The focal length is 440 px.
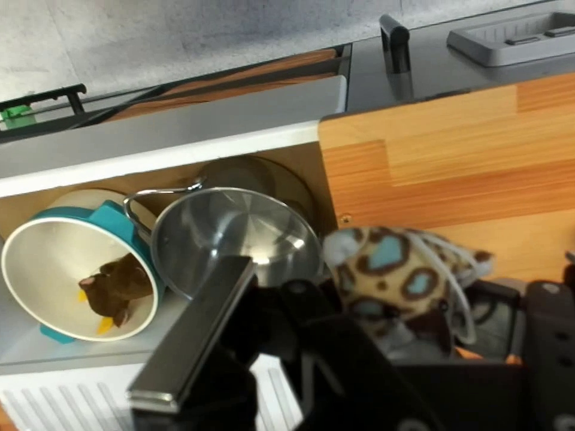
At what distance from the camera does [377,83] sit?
1.228 feet

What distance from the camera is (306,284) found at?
0.410ft

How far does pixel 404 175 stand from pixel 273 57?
1.977ft

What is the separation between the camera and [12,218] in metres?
0.41

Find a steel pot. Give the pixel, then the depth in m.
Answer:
[208,221], 0.375 m

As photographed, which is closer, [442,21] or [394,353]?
[394,353]

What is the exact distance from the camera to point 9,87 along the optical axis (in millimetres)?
928

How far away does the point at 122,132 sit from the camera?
1.338 ft

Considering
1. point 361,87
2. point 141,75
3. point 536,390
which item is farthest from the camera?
point 141,75

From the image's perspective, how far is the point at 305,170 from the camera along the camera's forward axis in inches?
12.29

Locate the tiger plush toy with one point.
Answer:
(385, 254)

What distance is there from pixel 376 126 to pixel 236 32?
0.62 metres

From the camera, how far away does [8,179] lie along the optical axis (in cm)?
35.4

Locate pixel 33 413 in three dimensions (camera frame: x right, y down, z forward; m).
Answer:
(-0.227, 0.178, 0.411)

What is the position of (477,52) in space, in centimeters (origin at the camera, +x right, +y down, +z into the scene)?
(15.7, -13.5, 35.4)

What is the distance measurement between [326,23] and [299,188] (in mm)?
539

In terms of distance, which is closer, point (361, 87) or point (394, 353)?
point (394, 353)

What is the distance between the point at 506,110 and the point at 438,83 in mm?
89

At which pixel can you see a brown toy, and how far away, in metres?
(121, 287), 0.401 metres

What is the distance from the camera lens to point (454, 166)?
0.26 meters
